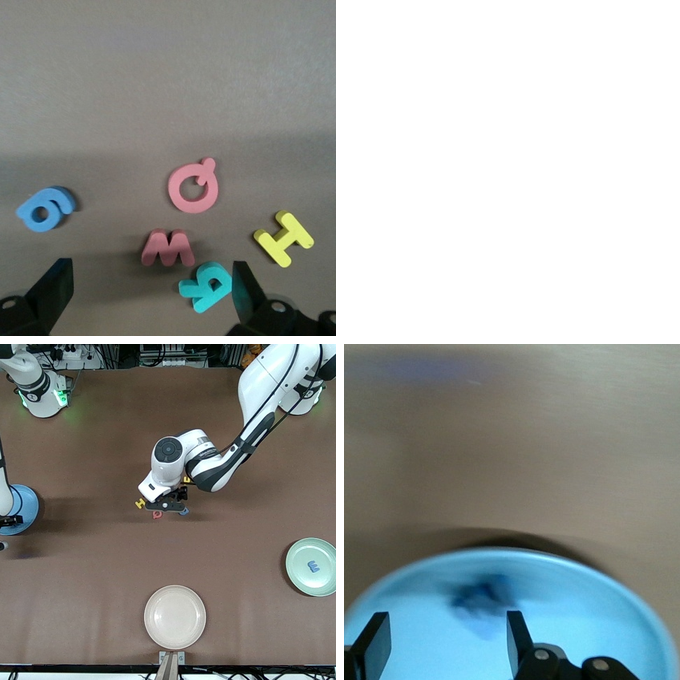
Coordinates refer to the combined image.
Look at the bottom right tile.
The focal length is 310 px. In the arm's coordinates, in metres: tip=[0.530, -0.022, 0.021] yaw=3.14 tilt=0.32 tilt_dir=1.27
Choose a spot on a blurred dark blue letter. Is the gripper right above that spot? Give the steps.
Blurred dark blue letter: at (479, 597)
Spot straight below the gripper: (452, 600)
Gap right in the image: about 0.015 m
Gap up in the image: about 0.003 m
Image right, in the arm's axes = (cos(yaw), sin(yaw)) = (cos(3.14), sin(3.14)) = (-1.000, 0.002)
Image up, in the arm's axes = (-sin(yaw), cos(yaw)) = (-0.002, -1.000)
Move = gap right * image right + gap up * image up = 0.015 * (-1.000, 0.002) + 0.003 * (-0.002, -1.000) = (-0.015, -0.003) m
Goal = tip + move = (0.530, -0.022) + (-0.015, -0.003) = (0.515, -0.025) m
Length of the move = sqrt((-0.015)^2 + (-0.003)^2) = 0.015 m
Lined up (within 0.02 m)? 0.015 < 0.02, so yes
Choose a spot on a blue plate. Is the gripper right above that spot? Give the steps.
Blue plate: at (595, 621)
Spot straight below the gripper: (452, 600)
Gap right in the image: about 0.082 m
Gap up in the image: about -0.009 m
Image right, in the arm's axes = (cos(yaw), sin(yaw)) = (cos(3.14), sin(3.14)) = (-1.000, 0.002)
Image up, in the arm's axes = (-sin(yaw), cos(yaw)) = (-0.002, -1.000)
Move = gap right * image right + gap up * image up = 0.082 * (-1.000, 0.002) + (-0.009) * (-0.002, -1.000) = (-0.082, 0.009) m
Goal = tip + move = (0.530, -0.022) + (-0.082, 0.009) = (0.448, -0.013) m
Length of the move = sqrt((-0.082)^2 + 0.009^2) = 0.082 m
Lined up (within 0.02 m)? 0.082 >= 0.02, so no
